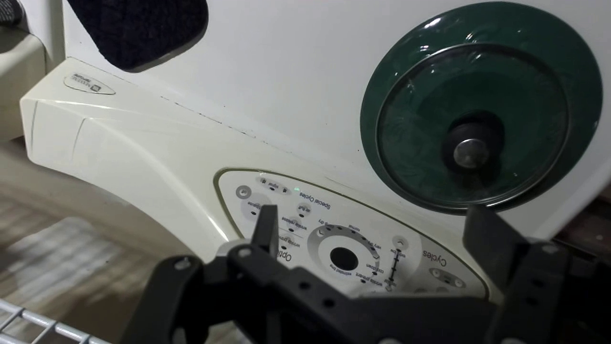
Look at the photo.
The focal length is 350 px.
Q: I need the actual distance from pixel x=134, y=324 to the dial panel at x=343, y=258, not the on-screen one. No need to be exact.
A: approx. 0.34 m
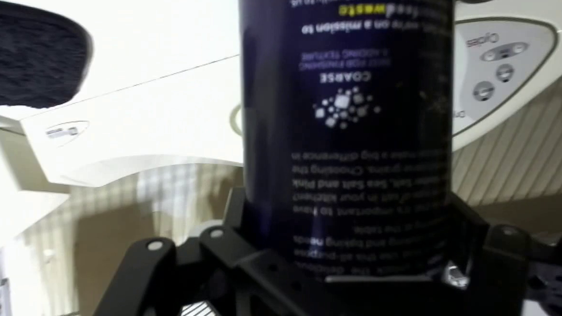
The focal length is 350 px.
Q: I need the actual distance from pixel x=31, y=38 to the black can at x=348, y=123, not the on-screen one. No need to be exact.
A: approx. 0.30 m
